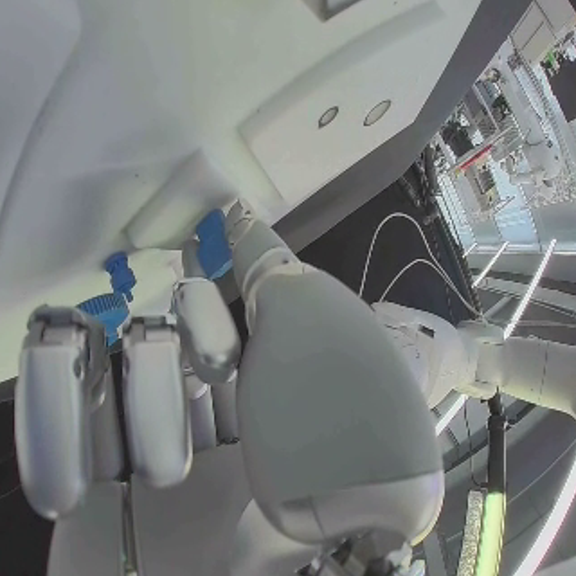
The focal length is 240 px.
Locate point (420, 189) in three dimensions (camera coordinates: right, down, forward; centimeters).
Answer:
(41.7, -24.4, 68.6)

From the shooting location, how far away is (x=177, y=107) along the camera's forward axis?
0.216 ft

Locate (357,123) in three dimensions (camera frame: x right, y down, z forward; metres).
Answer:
(0.049, -0.089, 0.150)

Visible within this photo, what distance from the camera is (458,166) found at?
204.3 cm

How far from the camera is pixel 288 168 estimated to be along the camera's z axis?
0.154 metres

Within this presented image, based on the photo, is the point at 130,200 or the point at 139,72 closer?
the point at 139,72

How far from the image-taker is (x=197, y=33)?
0.160ft

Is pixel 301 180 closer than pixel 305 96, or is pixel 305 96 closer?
pixel 305 96

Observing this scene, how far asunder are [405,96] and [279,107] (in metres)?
0.117

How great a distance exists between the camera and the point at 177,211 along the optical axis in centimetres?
11.4

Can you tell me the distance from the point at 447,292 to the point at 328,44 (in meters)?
0.781

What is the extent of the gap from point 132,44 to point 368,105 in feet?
0.445

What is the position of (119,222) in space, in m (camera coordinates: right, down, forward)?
(-0.076, -0.025, 0.093)

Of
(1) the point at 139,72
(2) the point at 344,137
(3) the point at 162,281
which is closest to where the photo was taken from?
(1) the point at 139,72

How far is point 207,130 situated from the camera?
8.5cm

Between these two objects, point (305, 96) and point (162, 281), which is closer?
point (305, 96)

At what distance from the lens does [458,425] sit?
2.639 m

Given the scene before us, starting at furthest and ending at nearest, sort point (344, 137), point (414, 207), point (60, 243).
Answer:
point (414, 207) > point (344, 137) > point (60, 243)

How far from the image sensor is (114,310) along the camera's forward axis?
5.49 inches

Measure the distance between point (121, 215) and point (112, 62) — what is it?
0.062 m

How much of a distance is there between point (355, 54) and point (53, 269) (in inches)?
6.25

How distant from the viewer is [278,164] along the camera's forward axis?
14.0cm

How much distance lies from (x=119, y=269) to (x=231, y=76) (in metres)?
0.098
